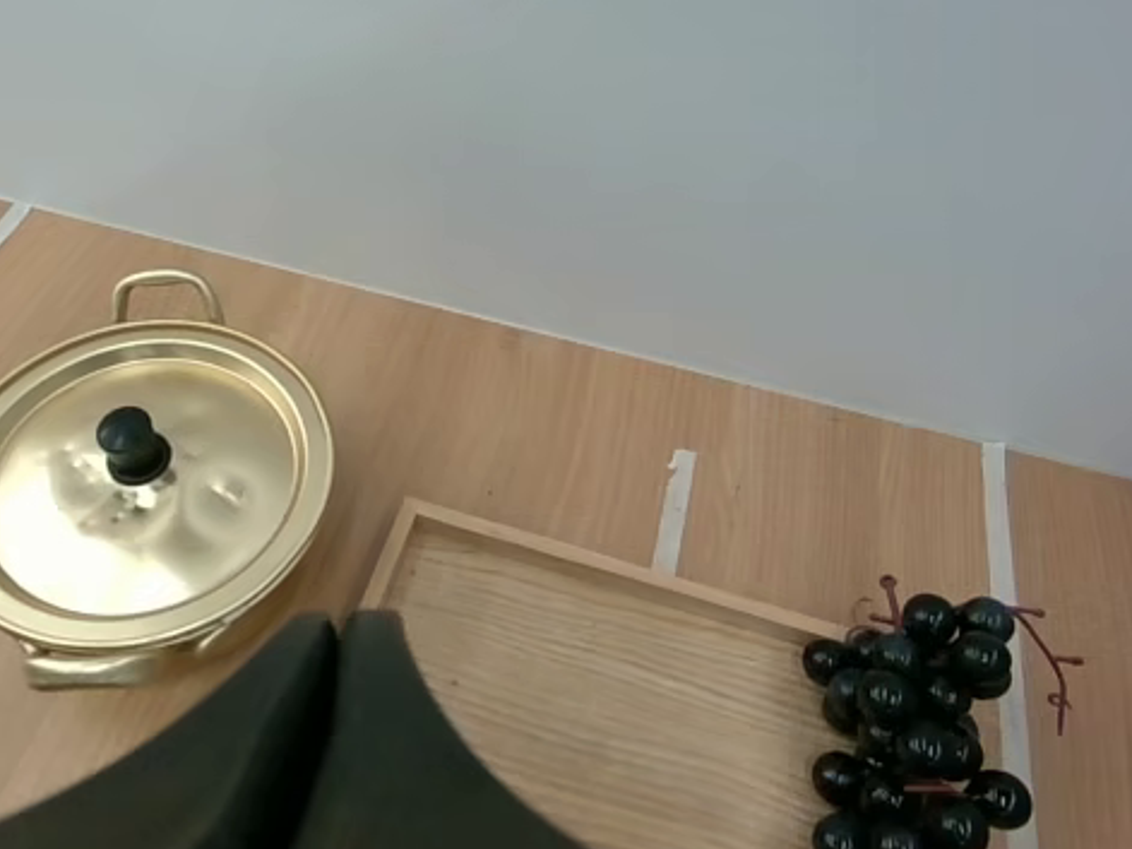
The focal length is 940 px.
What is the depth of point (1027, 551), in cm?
47.0
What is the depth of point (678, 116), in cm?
41.9
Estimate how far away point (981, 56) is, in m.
0.358
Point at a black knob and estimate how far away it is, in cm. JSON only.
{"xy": [135, 448], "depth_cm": 38.0}
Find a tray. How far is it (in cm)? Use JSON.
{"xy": [642, 701], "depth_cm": 40.9}
